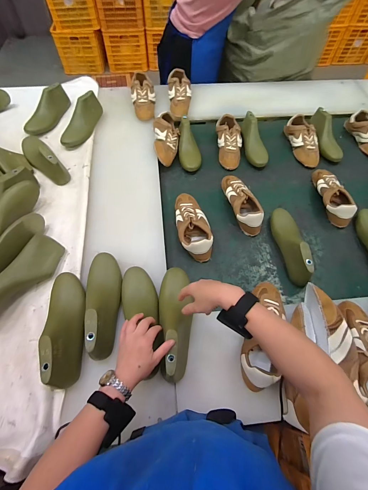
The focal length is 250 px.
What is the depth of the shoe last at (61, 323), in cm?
57.3
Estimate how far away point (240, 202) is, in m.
0.806
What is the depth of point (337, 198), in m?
0.834
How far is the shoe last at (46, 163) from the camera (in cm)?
85.9
